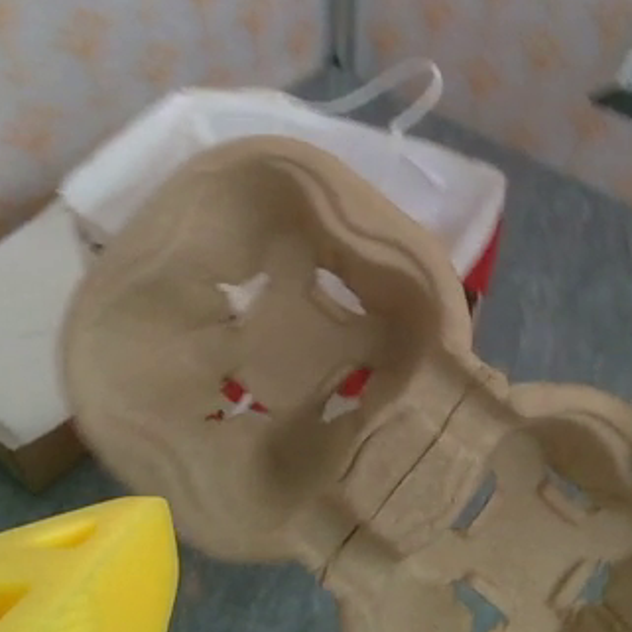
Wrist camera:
Would the brown pulp cup carrier seen at (512, 579) be in the half of this photo touching the neighbouring image if the neighbour went on the left?
no

If you faced the camera, which of your ears, left or right, would be nearer to the brown pulp cup carrier seen at (512, 579)?
left

Splitting the photo down the middle, which half would be wrong to throw away if the part of the red-and-white bag seen at (445, 189) is needed, left or right?
right

